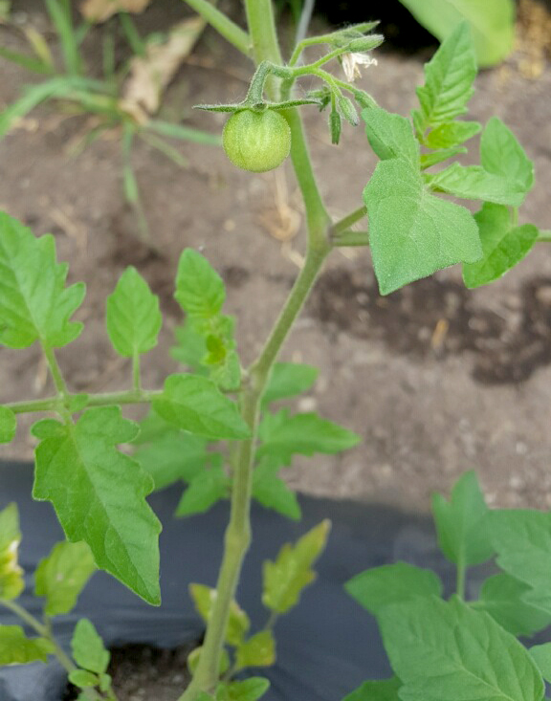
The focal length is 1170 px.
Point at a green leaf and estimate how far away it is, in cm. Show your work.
Location: (101, 494)
Edge pixels: (57, 422), (155, 603)
Apparent size = sqrt((155 - 57)^2 + (603 - 422)^2) = 206 px
Actual size: about 5.2 cm
Distance from the camera = focal length * actual size / apparent size = 1170 * 5.2 / 206 = 29.5 cm
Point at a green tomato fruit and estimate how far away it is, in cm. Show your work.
Location: (256, 140)
Edge pixels: (222, 137), (290, 142)
Apparent size = sqrt((290 - 222)^2 + (142 - 137)^2) = 68 px
Actual size: about 1.5 cm
Distance from the camera = focal length * actual size / apparent size = 1170 * 1.5 / 68 = 25.8 cm
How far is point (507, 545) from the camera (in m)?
0.336
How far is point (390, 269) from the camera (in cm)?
23.5
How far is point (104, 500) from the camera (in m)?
0.291
